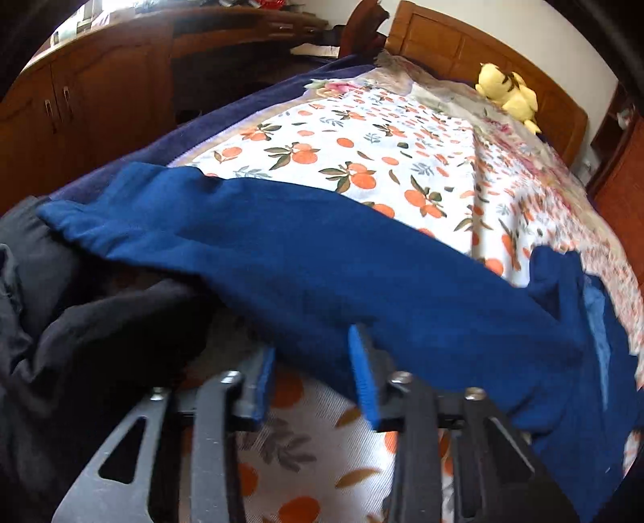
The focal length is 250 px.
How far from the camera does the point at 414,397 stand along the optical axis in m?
0.063

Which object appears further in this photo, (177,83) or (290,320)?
(177,83)

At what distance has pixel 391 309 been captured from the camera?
10.8cm

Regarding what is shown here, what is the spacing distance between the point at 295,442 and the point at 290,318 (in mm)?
55

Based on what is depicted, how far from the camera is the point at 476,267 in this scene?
5.04 inches

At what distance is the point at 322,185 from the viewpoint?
0.643 ft

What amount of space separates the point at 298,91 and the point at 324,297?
1.400 feet

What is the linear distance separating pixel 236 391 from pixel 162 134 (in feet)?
2.858

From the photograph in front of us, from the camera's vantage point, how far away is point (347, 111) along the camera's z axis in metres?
0.321

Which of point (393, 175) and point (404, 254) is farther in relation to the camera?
point (393, 175)

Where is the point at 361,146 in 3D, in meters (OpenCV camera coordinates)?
(0.050, -0.138, 0.249)

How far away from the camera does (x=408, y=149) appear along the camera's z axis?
272 mm

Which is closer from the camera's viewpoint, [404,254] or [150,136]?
[404,254]

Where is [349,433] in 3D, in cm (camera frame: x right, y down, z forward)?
(1.5, 7.3, 9.4)

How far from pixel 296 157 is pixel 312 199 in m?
0.098

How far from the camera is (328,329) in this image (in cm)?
10.4

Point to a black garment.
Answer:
(73, 330)

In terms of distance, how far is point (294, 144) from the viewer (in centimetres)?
23.0
